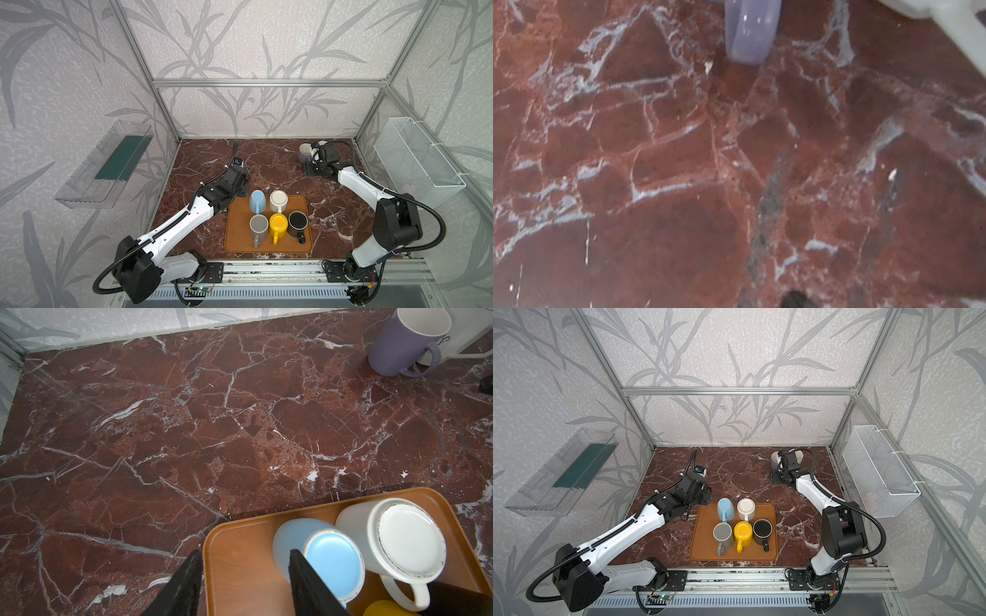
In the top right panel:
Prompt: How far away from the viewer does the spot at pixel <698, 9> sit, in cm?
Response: 22.8

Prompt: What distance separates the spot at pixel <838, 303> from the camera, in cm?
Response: 23.4

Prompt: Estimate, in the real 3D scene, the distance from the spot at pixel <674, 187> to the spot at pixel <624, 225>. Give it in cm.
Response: 3.3

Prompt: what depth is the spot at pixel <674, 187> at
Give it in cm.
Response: 22.3

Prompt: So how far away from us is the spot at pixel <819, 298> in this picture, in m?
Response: 0.233

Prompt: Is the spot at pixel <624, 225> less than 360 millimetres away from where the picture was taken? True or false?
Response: True

